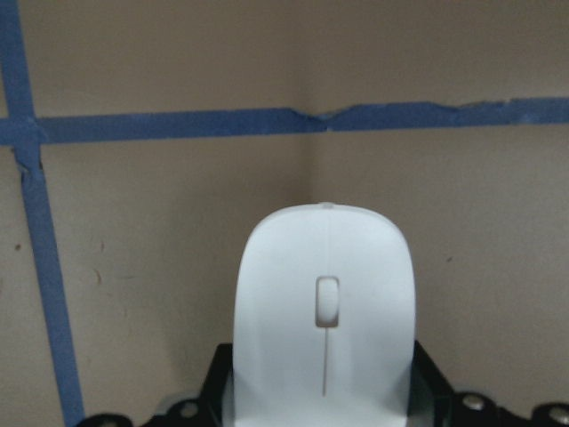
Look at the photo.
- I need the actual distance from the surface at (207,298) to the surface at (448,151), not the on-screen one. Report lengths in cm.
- 11.6 centimeters.
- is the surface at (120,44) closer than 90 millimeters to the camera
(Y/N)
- N.
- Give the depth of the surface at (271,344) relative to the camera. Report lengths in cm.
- 13.2 centimeters.
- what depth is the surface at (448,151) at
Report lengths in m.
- 0.165 meters.
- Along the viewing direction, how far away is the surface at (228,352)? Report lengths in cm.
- 14.4 centimeters.
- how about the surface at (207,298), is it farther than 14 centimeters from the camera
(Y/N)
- Y.
